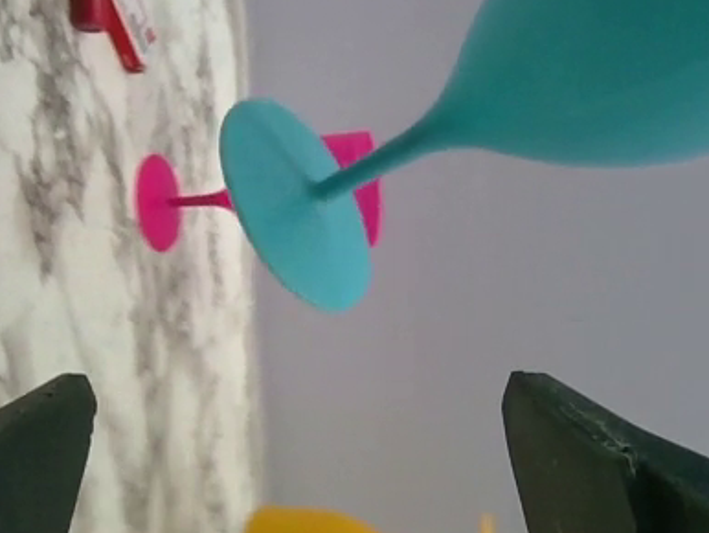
The distance from the camera to point (186, 79) is 611mm.
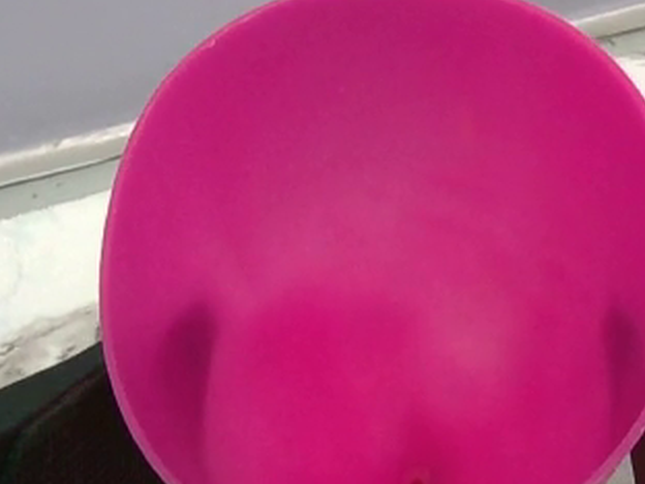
The distance from the camera to point (203, 29) is 362mm.
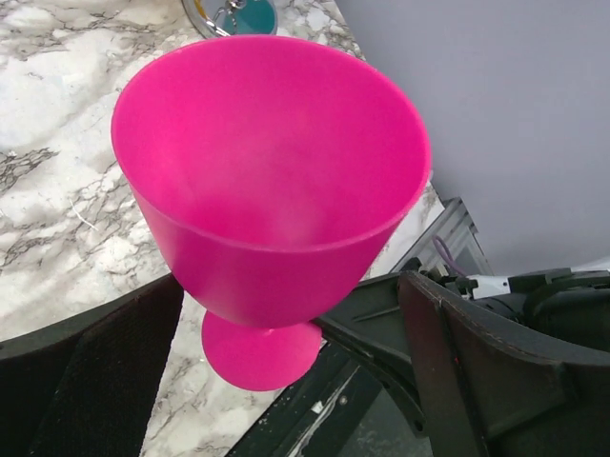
The distance from the camera to point (40, 45) is 390mm.
